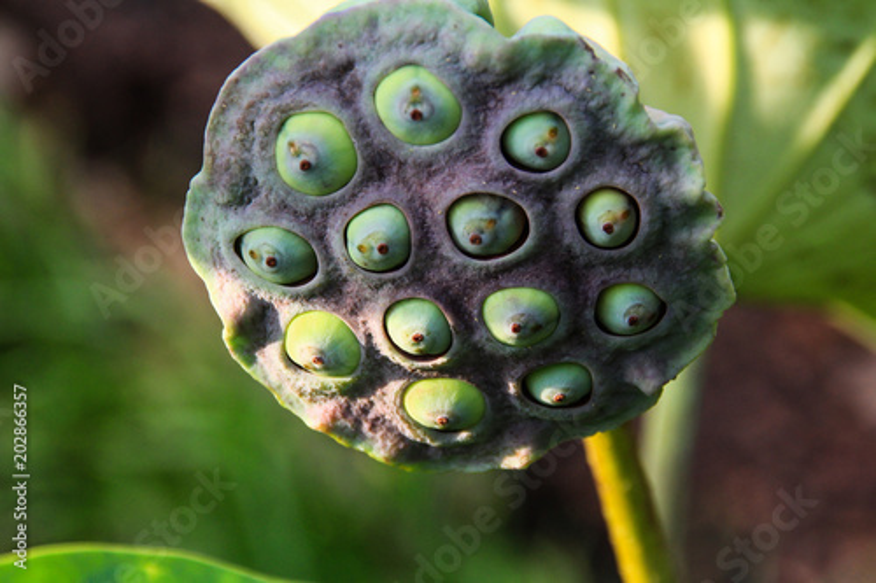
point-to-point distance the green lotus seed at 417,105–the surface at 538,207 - 25 millimetres
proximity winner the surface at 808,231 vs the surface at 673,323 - the surface at 673,323
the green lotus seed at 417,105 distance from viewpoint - 213 millimetres
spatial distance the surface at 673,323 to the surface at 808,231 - 101 millimetres
